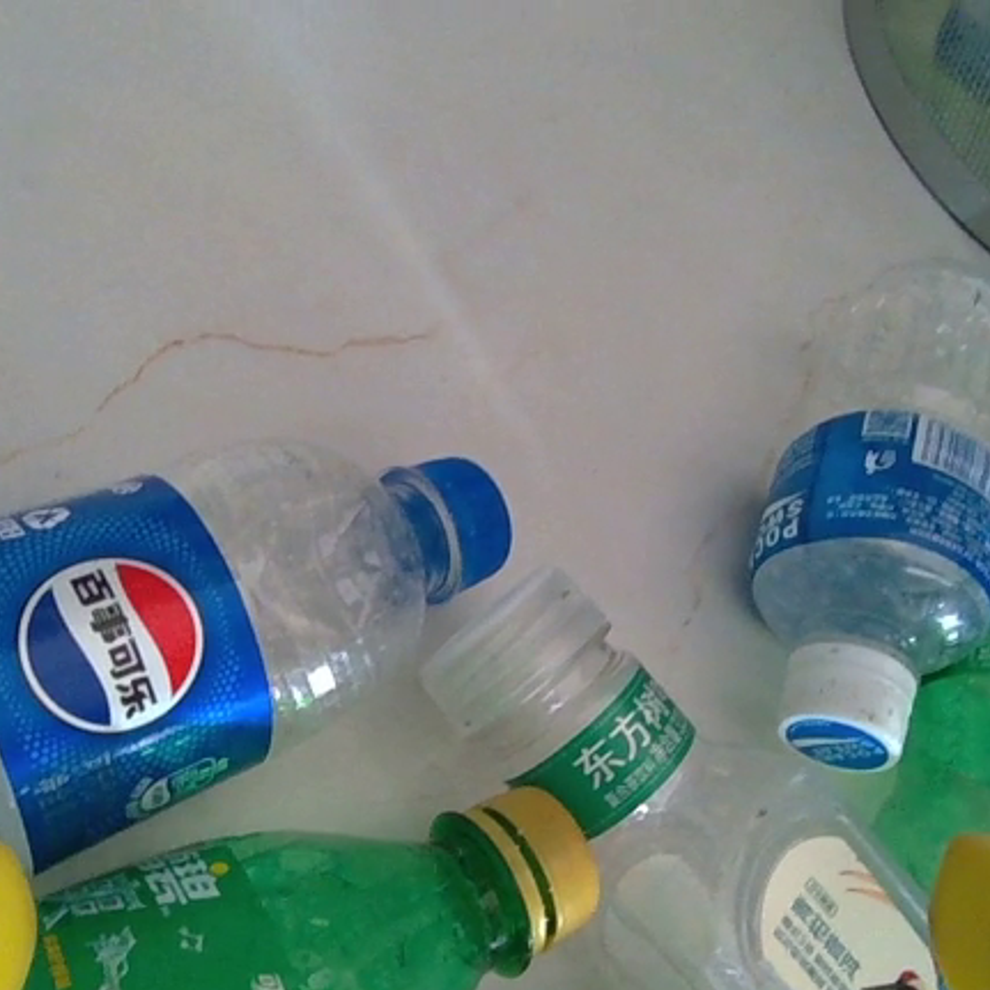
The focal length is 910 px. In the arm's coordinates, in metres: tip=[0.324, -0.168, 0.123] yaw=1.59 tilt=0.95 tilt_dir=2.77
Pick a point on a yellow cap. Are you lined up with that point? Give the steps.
Yellow cap: at (557, 862)
Going straight down, the gripper lands at: (317, 902)
Error right in the picture ≈ 0.049 m
Error up in the picture ≈ 0.008 m
Picture right, in the arm's axes = (cos(yaw), sin(yaw)) = (cos(1.59), sin(1.59)) = (-0.019, 1.000)
Picture up, in the arm's axes = (-sin(yaw), cos(yaw)) = (-1.000, -0.019)
Move = error right × picture right + error up × picture up = 0.049 × (-0.019, 1.000) + 0.008 × (-1.000, -0.019) = (-0.009, 0.049) m
Goal = tip + move = (0.324, -0.168) + (-0.009, 0.049) = (0.315, -0.119) m
Length of the move = √((-0.009)² + 0.049²) = 0.050 m
Lined up (within 0.02 m)? 0.050 ≥ 0.02, so no
